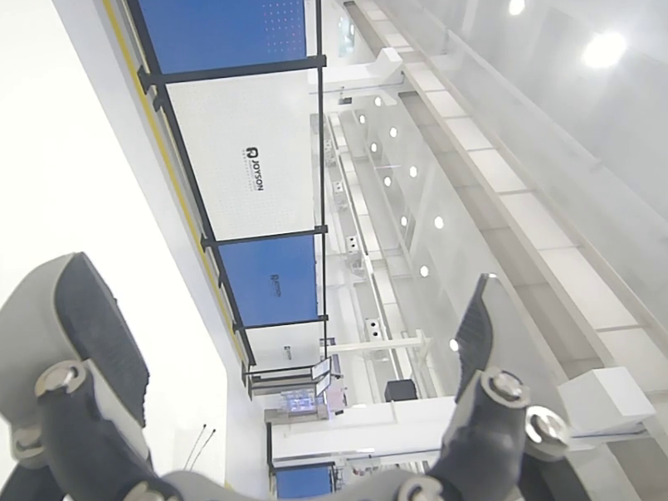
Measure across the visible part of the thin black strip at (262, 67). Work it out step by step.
Real size: about 93.4 cm
Edge pixels: (150, 81), (326, 60)
Size in the image = sqrt((326 - 150)^2 + (81 - 60)^2) = 177 px
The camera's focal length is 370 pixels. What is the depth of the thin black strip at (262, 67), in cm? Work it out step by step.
Distance = focal length * real size / size in the image = 370 * 93.4 / 177 = 195.2 cm
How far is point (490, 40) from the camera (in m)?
4.523
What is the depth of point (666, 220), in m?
2.940
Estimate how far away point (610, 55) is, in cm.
318.2
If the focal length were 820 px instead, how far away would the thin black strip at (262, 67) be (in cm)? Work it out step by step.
Distance = focal length * real size / size in the image = 820 * 93.4 / 177 = 432.7 cm
